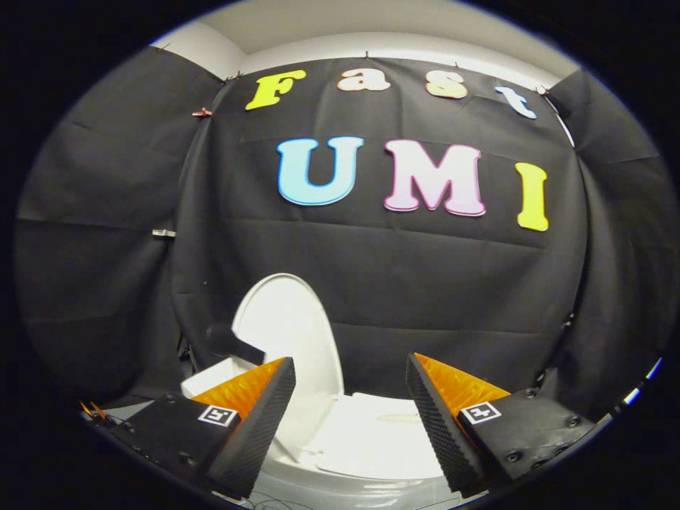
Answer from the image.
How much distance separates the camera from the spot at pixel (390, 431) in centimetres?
39.9 cm

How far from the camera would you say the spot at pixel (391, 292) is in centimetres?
74.3 cm

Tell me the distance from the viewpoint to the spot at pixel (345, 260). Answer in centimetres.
77.5 cm

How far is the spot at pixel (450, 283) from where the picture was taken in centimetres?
70.9 cm

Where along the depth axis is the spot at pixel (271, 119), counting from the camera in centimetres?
85.3 cm

